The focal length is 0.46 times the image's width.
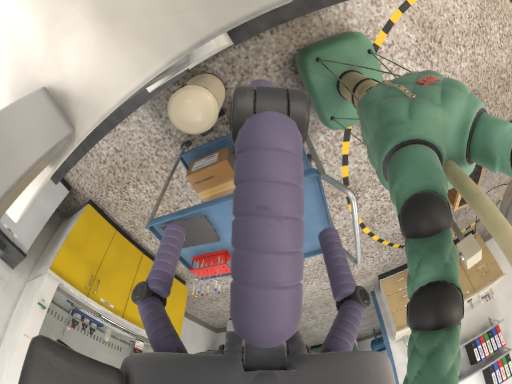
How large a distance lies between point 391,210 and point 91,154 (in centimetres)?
266.3

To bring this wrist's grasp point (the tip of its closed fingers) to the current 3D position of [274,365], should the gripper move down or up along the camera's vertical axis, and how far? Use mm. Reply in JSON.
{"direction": "down", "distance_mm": 29}

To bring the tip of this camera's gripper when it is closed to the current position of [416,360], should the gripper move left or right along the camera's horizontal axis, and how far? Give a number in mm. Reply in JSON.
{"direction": "right", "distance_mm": 226}

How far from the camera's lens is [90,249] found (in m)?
1.567

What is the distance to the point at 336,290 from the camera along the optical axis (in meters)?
0.113

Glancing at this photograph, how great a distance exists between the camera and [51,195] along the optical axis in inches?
56.47

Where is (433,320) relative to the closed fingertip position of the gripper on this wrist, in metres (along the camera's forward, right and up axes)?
(0.106, 0.262, -0.186)

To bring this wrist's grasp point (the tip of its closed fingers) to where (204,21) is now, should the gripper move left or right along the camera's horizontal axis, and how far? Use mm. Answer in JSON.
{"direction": "left", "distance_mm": 17}

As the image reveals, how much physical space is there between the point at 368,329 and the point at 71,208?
597.3 centimetres

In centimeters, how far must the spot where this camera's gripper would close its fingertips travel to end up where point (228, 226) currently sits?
79.9

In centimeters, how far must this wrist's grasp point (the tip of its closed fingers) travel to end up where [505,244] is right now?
53.8

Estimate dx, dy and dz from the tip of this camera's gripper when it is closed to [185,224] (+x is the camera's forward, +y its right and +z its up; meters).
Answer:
(0.756, -0.277, -0.125)

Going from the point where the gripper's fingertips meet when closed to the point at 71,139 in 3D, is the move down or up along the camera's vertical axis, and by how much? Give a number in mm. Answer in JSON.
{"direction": "up", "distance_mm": 29}

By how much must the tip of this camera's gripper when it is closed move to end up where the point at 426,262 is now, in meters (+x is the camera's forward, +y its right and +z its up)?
(0.171, 0.281, -0.113)

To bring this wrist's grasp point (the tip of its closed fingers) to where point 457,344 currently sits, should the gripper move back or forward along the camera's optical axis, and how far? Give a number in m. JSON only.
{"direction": "forward", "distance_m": 0.059}

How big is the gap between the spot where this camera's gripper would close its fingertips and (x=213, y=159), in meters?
1.163

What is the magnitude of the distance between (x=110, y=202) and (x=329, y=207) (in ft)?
6.370

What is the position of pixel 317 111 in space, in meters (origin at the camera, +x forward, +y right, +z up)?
(1.259, 0.353, 0.462)

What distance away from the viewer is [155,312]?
0.305ft

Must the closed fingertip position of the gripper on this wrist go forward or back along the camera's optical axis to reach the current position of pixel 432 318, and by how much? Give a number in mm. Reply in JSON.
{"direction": "forward", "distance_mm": 108}
